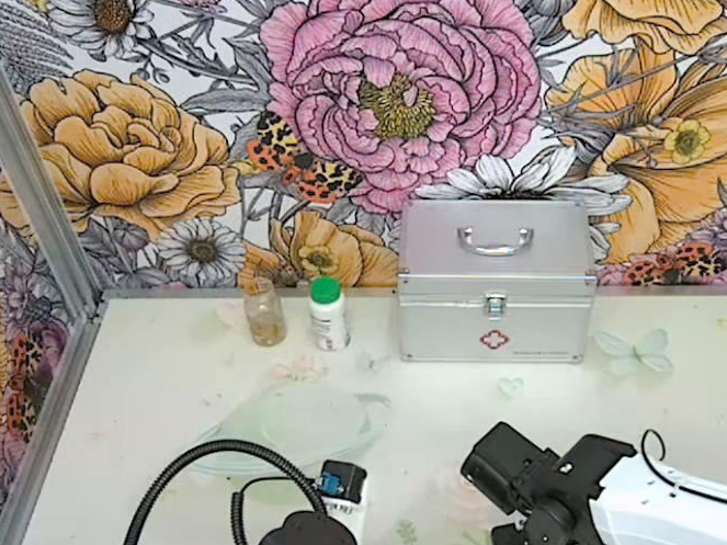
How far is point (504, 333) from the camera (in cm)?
111.1
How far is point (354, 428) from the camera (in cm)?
108.6
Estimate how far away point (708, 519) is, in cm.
56.2
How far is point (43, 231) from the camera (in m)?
1.15
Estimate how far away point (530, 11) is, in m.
0.95
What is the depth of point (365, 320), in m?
1.22
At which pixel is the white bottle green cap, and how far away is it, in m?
(327, 307), 1.119 m
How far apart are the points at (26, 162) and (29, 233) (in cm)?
10.0
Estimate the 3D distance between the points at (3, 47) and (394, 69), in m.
0.46
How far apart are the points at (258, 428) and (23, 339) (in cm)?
33.8
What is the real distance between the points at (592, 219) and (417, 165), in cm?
26.1
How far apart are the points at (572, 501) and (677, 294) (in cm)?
73.7
